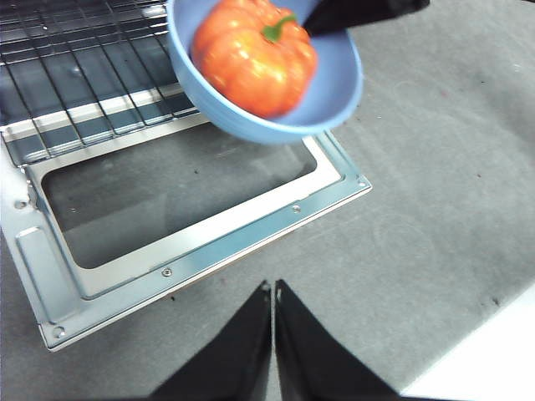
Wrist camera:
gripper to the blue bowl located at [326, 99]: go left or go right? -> Right.
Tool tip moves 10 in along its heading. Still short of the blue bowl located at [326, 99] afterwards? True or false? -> False.
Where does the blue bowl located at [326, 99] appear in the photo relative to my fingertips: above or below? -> Above.
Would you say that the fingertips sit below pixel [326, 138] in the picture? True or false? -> True.
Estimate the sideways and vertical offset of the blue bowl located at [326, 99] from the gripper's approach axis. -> Right: 1.5 in; up: 1.7 in.
